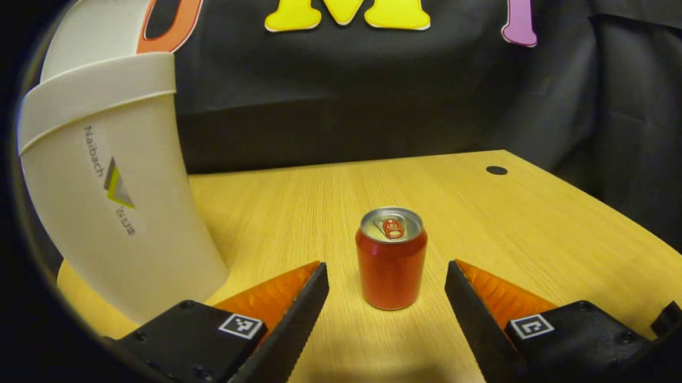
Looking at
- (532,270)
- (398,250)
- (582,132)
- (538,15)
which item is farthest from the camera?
(582,132)

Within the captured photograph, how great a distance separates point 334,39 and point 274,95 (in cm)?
17.9

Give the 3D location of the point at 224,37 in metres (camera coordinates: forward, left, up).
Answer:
(0.386, 0.275, 0.352)

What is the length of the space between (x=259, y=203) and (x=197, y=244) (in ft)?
0.679

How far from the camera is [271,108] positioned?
0.482m

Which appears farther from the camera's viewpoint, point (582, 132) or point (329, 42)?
point (582, 132)

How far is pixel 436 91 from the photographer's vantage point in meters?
0.479

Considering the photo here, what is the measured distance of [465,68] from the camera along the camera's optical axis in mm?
447

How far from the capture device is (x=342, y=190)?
47.2 cm

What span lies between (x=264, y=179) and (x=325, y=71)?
293 mm

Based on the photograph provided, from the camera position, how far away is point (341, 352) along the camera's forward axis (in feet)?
0.619

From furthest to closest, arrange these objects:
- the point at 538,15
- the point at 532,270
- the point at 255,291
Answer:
the point at 538,15 > the point at 532,270 > the point at 255,291

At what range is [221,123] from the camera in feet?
1.601

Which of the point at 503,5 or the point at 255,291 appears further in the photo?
the point at 503,5

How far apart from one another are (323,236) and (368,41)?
426mm

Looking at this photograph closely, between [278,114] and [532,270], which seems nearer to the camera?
[532,270]

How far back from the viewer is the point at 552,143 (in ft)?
1.840

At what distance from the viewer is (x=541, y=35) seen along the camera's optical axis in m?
0.377

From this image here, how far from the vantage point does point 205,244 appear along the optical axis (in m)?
0.260

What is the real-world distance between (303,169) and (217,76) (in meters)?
0.314

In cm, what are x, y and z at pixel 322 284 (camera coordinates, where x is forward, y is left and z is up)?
(14.2, 1.4, -6.4)

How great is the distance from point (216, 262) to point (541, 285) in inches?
15.89

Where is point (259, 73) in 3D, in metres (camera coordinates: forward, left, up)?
(0.438, 0.181, 0.265)
